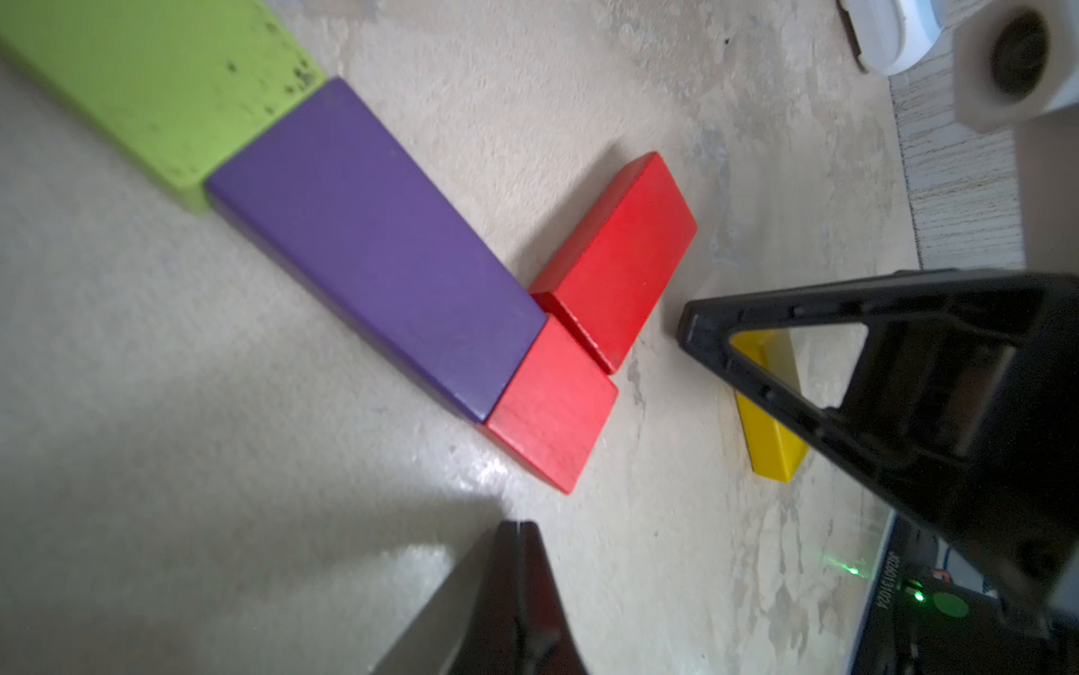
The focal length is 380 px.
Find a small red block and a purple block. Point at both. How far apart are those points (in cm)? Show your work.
Small red block: at (552, 411), depth ~ 8.8 cm
Purple block: at (327, 193), depth ~ 6.4 cm
Difference across the image ~ 5.6 cm
Depth difference = 8.8 - 6.4 = 2.4 cm
Straight-line distance = sqrt(difference across the image**2 + depth difference**2) = sqrt(5.6**2 + 2.4**2) = 6.1 cm
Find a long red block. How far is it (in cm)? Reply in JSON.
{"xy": [601, 284], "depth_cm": 10.0}
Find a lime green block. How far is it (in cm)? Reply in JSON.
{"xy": [181, 76], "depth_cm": 5.4}
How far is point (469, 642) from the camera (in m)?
0.061
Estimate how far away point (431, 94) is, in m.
0.090
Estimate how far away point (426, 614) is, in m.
0.084
